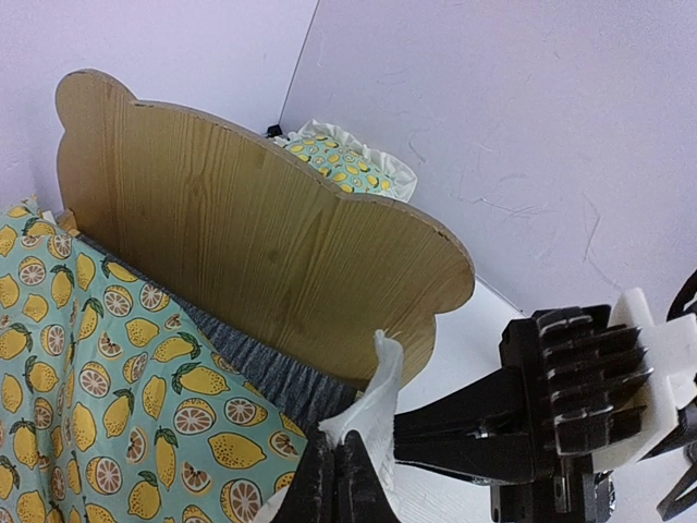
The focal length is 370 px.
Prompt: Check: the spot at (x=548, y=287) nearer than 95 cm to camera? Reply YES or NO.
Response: YES.

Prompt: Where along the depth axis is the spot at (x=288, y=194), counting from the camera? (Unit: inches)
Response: Roughly 8.8 in.

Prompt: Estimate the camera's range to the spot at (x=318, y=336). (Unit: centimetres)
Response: Roughly 29.9 cm.

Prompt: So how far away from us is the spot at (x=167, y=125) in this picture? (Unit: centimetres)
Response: Roughly 21.9 cm.

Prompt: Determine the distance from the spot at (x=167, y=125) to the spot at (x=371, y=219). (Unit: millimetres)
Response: Roughly 148 mm.

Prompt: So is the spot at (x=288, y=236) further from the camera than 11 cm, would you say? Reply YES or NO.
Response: YES.

